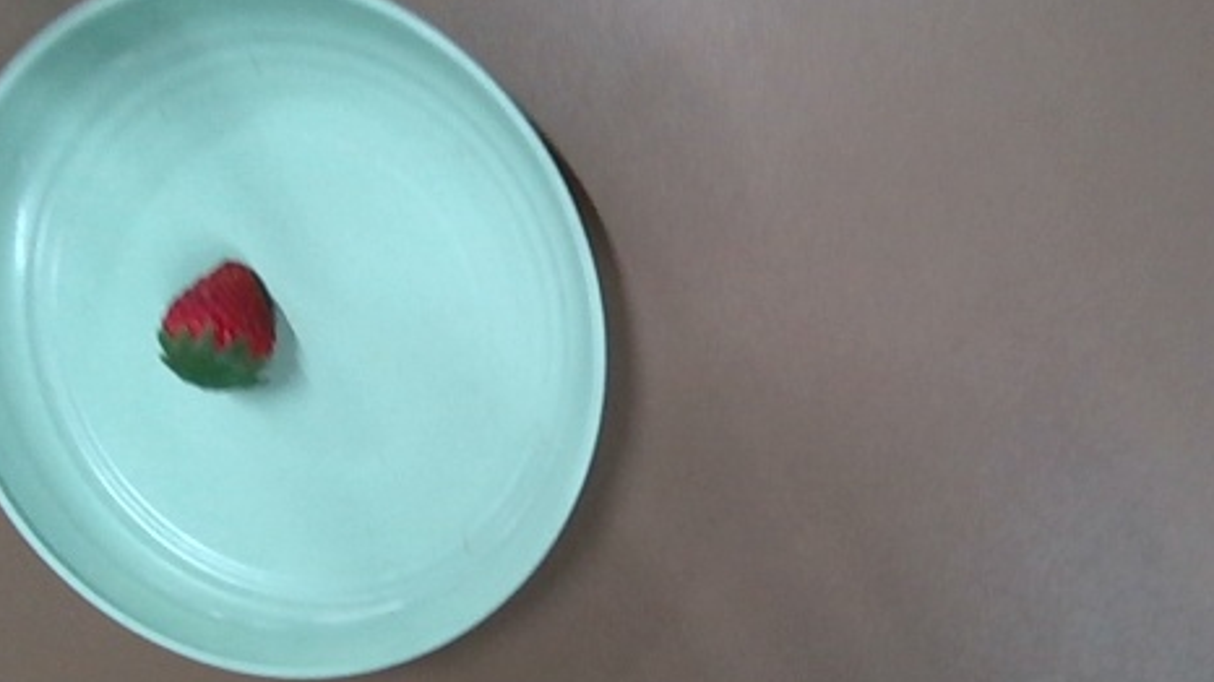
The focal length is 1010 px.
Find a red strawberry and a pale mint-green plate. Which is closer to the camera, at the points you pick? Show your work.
Red strawberry: at (220, 324), depth ≈ 27.9 cm
Pale mint-green plate: at (324, 521), depth ≈ 31.1 cm
Compare the depths: 27.9 < 31.1
Answer: red strawberry
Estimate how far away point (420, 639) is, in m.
0.297
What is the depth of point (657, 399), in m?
0.295
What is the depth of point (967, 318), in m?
0.279
